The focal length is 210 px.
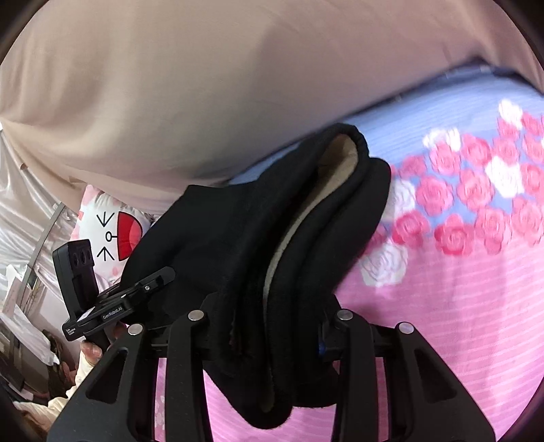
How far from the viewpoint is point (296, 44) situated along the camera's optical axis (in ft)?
0.37

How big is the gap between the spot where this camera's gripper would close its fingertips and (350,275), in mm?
55

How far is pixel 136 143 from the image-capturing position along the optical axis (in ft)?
0.72

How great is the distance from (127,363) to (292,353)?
0.07 meters

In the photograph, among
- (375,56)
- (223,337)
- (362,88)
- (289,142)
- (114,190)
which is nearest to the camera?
(223,337)

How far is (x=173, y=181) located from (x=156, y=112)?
0.657 ft

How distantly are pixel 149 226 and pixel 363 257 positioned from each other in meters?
0.80

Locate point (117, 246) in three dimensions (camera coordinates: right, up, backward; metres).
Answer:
(-0.576, -0.096, -0.629)

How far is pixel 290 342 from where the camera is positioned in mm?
79

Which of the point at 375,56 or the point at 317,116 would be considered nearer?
the point at 375,56

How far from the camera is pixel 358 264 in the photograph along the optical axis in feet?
0.44

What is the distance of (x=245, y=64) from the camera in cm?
13.1

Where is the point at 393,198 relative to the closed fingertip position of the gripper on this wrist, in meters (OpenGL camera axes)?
(0.094, 0.054, -0.012)

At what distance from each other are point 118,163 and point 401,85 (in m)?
0.40

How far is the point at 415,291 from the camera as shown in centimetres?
9.7

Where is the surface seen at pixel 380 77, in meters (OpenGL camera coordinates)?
(0.102, 0.133, -0.139)

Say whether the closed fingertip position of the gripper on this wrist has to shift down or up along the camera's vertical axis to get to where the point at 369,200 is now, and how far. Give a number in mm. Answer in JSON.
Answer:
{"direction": "up", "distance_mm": 48}

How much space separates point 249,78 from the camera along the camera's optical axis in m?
0.14

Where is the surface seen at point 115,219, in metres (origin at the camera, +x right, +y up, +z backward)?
(-0.579, 0.006, -0.624)

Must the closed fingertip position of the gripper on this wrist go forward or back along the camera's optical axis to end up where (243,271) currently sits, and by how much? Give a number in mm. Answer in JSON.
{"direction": "back", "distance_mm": 28}

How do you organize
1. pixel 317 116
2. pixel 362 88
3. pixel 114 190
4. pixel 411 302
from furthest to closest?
pixel 114 190, pixel 317 116, pixel 362 88, pixel 411 302

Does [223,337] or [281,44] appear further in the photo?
[281,44]

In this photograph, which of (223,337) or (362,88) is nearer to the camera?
(223,337)

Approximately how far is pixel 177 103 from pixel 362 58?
173mm

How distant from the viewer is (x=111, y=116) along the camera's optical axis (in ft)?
0.58

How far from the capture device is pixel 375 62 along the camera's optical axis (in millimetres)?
122
